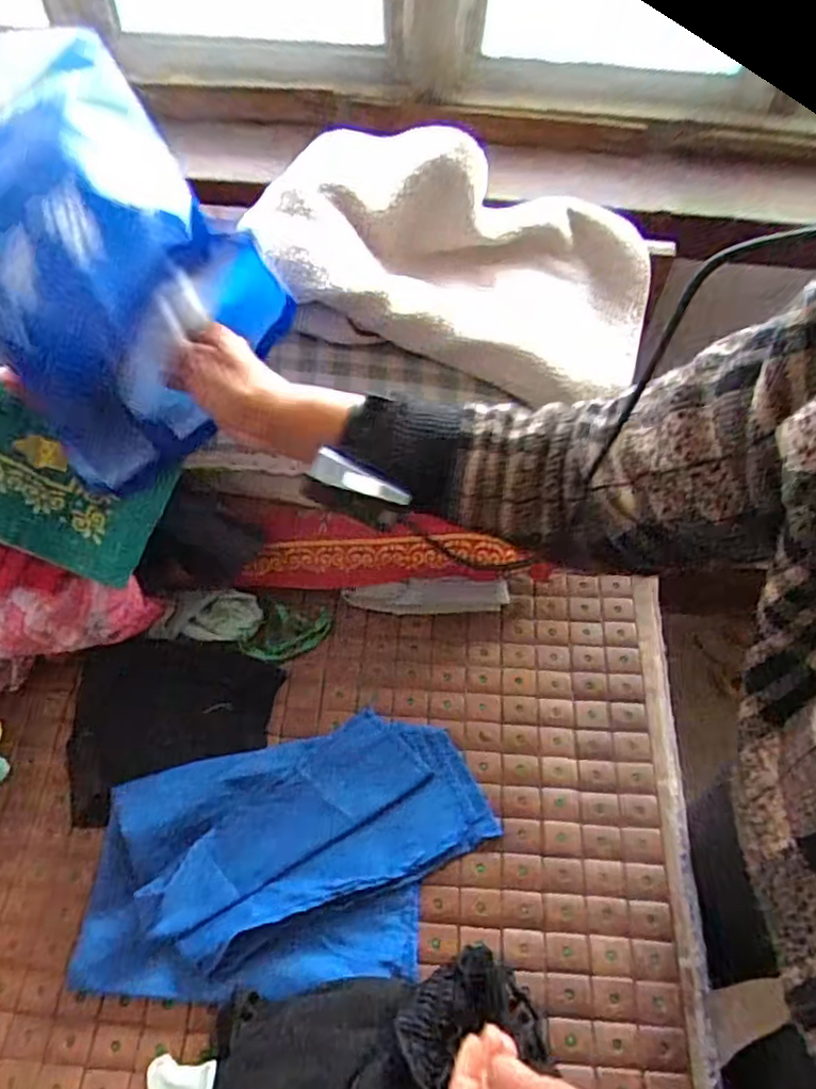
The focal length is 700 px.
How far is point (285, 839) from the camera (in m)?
0.624
